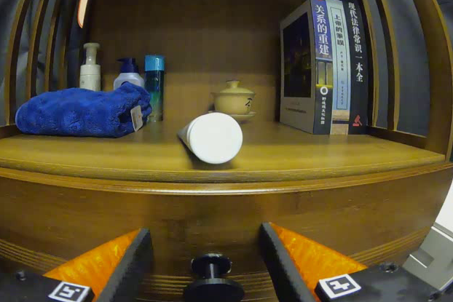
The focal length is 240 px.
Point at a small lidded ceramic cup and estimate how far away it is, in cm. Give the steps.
Location: (234, 100)
Edge pixels: (217, 91), (252, 107)
Size in the image = √((252 − 217)² + (107 − 91)²) = 38 px
Physical size ≈ 7.3 cm
Depth = focal length × physical size / size in the image = 240 × 7.3 / 38 = 46.1 cm
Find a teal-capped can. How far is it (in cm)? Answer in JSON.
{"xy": [155, 85], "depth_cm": 45.3}
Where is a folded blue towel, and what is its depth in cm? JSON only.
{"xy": [83, 113], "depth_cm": 26.4}
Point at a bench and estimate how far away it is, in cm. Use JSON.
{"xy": [110, 156], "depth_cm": 19.4}
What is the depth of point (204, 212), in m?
0.146
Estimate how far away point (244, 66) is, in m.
0.512
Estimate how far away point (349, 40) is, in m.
0.304
